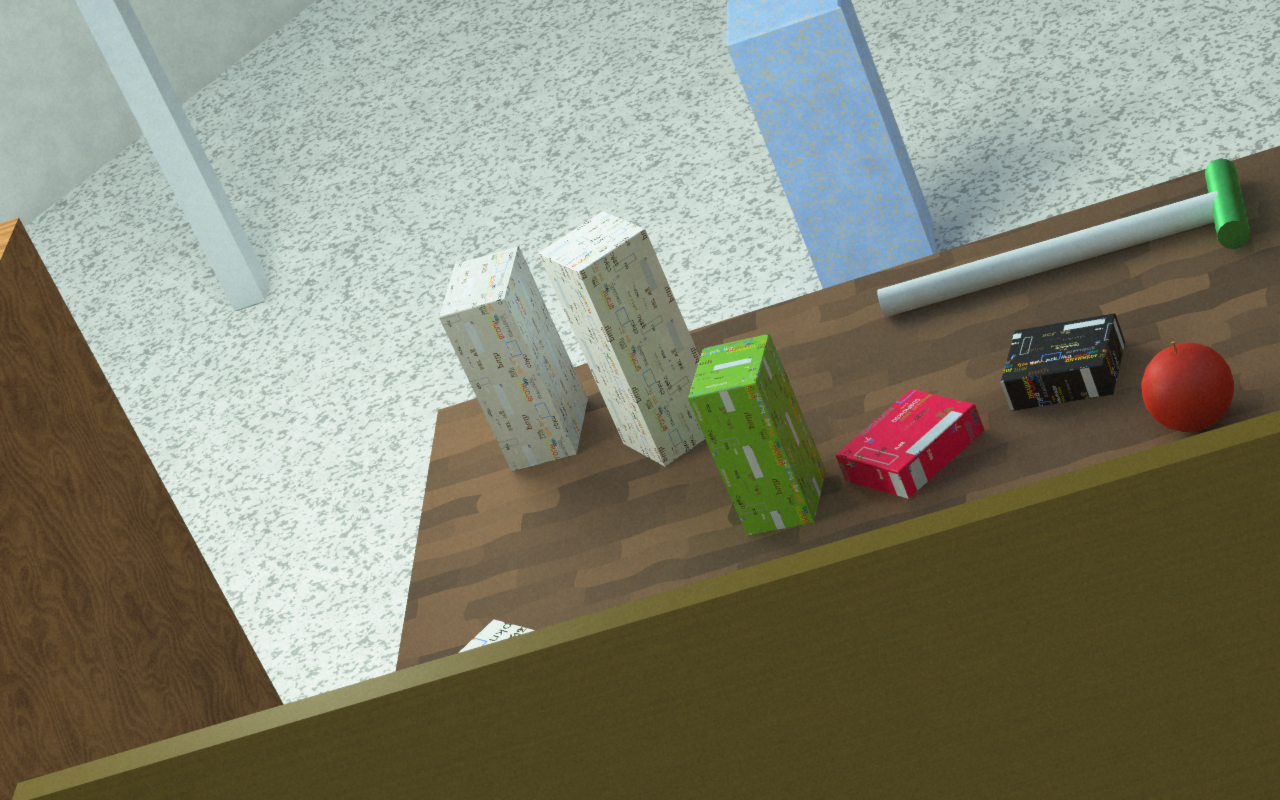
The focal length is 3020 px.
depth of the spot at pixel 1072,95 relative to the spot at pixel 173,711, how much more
~2.20 metres.
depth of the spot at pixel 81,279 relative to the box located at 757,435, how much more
~3.41 metres.
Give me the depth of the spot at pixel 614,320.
~2.47 metres.
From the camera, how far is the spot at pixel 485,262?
~2.60 metres.
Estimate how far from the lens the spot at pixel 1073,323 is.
~2.43 metres.
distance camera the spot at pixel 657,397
~2.51 metres.
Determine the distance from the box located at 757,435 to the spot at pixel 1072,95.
~2.67 metres.
